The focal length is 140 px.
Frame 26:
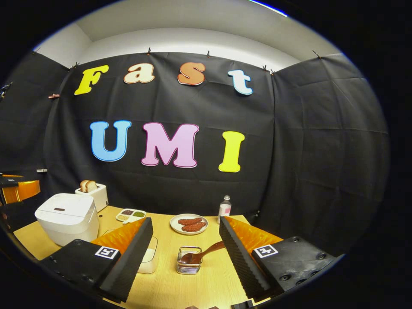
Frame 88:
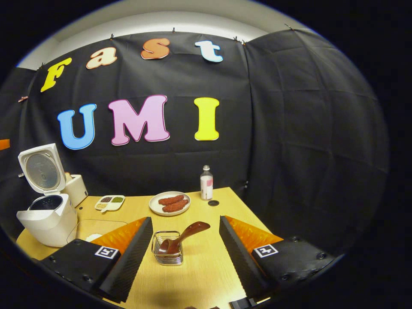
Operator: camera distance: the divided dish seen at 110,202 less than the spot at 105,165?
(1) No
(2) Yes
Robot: (2) Yes
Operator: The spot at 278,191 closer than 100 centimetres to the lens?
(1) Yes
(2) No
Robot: (1) Yes
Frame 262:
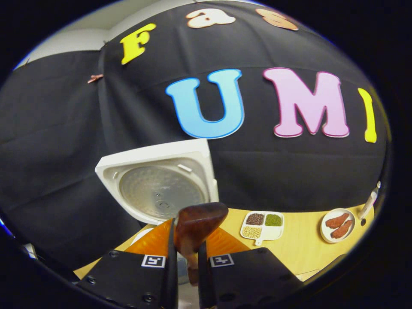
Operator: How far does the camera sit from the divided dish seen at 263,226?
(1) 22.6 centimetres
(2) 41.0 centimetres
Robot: (2) 41.0 centimetres
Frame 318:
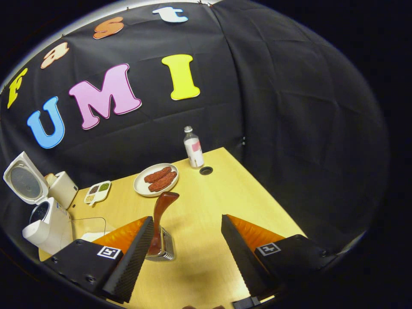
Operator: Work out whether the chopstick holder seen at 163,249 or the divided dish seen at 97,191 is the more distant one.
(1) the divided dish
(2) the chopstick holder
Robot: (1) the divided dish
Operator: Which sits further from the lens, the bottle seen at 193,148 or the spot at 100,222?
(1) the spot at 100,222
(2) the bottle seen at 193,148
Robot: (2) the bottle seen at 193,148
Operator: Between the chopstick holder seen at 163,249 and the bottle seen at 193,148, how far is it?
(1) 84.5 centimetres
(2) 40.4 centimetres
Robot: (2) 40.4 centimetres
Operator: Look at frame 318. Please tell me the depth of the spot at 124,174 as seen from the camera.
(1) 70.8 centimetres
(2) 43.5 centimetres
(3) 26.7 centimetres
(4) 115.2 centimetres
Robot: (1) 70.8 centimetres
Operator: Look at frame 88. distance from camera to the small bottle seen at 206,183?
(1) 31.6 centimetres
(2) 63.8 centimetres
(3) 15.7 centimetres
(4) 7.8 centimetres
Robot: (2) 63.8 centimetres
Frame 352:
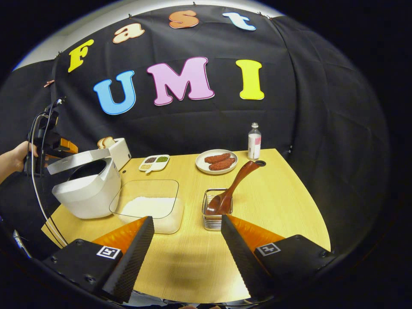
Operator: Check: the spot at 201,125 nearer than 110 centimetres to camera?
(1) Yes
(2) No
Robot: (1) Yes
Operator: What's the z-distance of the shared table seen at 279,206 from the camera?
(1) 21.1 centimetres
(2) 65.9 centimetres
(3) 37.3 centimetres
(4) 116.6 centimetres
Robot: (3) 37.3 centimetres
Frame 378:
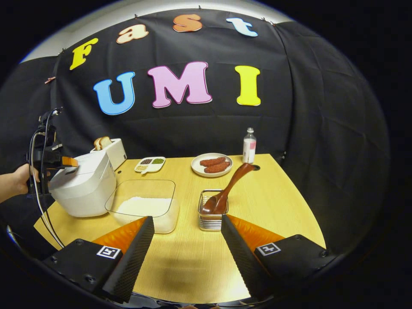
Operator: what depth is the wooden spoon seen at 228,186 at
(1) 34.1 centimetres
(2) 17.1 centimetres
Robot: (1) 34.1 centimetres
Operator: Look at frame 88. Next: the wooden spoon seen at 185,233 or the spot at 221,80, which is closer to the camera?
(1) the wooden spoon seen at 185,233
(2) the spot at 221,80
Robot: (1) the wooden spoon seen at 185,233
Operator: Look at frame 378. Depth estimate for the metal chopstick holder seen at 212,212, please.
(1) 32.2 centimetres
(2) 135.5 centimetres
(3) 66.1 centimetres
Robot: (1) 32.2 centimetres
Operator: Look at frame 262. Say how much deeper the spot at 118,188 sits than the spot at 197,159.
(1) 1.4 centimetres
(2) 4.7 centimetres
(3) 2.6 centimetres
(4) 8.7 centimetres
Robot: (2) 4.7 centimetres
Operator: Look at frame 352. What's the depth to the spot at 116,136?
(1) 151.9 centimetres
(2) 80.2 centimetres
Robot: (2) 80.2 centimetres
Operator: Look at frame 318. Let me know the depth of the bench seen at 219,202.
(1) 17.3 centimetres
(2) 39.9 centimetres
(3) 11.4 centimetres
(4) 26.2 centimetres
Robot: (2) 39.9 centimetres
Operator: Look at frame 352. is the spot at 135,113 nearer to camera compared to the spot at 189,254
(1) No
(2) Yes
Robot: (1) No
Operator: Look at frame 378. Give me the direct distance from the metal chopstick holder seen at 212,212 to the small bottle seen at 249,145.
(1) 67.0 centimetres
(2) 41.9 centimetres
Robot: (2) 41.9 centimetres
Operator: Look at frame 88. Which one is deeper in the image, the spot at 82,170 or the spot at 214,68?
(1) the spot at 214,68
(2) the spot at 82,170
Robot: (1) the spot at 214,68
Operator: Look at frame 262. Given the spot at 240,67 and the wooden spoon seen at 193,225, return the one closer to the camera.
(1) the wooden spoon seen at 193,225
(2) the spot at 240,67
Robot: (1) the wooden spoon seen at 193,225
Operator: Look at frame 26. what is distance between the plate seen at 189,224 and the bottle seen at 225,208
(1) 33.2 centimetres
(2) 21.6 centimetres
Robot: (2) 21.6 centimetres
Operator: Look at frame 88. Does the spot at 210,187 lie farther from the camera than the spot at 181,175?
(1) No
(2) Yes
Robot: (1) No
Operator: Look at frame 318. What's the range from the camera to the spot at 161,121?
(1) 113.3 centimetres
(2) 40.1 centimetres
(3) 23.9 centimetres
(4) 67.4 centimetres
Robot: (4) 67.4 centimetres
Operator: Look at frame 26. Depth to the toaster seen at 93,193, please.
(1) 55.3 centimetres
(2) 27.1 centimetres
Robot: (1) 55.3 centimetres
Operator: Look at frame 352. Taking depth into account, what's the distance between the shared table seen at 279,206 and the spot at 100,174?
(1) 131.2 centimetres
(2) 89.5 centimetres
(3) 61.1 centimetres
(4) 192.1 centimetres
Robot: (3) 61.1 centimetres
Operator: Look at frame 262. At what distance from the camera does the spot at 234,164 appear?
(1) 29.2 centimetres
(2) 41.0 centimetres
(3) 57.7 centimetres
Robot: (3) 57.7 centimetres
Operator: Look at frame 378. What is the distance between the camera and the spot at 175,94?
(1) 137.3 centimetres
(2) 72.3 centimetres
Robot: (2) 72.3 centimetres
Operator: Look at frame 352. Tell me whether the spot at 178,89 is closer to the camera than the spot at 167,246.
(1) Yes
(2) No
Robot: (2) No
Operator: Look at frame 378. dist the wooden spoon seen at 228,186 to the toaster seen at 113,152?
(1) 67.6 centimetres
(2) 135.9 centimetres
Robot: (1) 67.6 centimetres
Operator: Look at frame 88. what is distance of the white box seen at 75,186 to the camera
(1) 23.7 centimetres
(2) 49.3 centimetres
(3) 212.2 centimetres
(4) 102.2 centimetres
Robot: (2) 49.3 centimetres
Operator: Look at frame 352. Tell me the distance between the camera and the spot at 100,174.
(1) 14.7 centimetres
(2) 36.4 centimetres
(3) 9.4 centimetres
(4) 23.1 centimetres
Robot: (2) 36.4 centimetres
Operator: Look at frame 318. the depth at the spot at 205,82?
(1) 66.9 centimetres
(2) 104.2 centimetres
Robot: (1) 66.9 centimetres
